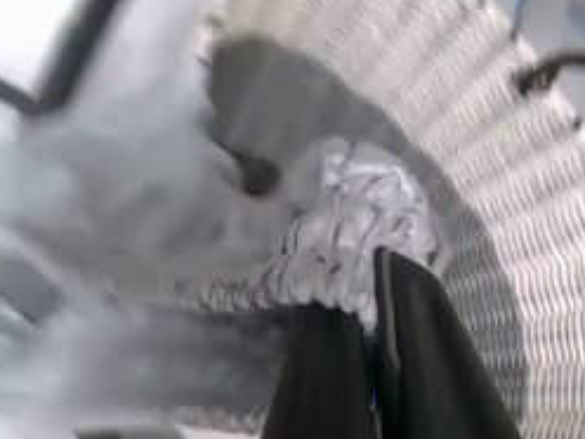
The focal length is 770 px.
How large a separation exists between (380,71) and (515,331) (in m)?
0.241

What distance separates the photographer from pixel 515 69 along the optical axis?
0.544 meters

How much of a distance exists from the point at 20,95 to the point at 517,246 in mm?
530

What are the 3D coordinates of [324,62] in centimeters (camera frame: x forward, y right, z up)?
(63.2, 2.6, 12.4)

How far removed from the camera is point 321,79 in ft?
2.116

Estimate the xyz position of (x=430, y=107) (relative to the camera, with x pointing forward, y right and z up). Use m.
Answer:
(0.612, 0.109, 0.087)

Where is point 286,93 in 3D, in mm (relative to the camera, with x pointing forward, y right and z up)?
(668, -5, 106)

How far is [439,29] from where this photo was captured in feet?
1.850

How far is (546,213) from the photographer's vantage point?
23.04 inches

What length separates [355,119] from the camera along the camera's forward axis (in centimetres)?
66.3

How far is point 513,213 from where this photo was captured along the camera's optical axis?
611 millimetres

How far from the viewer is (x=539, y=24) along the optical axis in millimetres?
1236

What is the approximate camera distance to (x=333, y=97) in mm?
656

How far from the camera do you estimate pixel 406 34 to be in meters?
0.581
